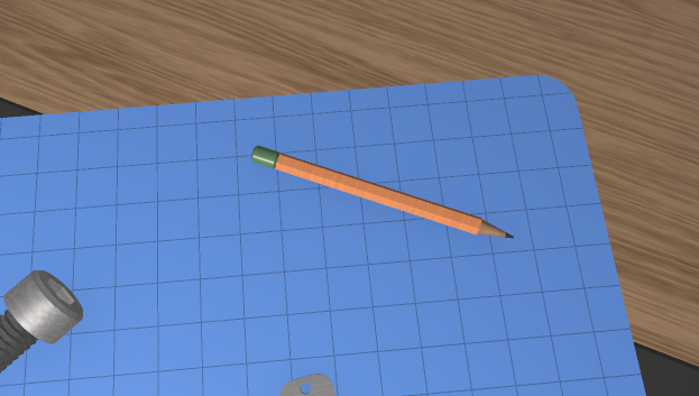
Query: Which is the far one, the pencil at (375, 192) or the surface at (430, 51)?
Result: the surface at (430, 51)
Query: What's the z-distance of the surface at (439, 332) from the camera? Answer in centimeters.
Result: 21.0 cm
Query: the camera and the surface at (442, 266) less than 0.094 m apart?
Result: no
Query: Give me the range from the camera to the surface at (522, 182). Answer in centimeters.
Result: 22.8 cm
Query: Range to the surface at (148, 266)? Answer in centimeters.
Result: 21.1 cm
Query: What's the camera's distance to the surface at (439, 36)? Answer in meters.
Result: 1.215 m
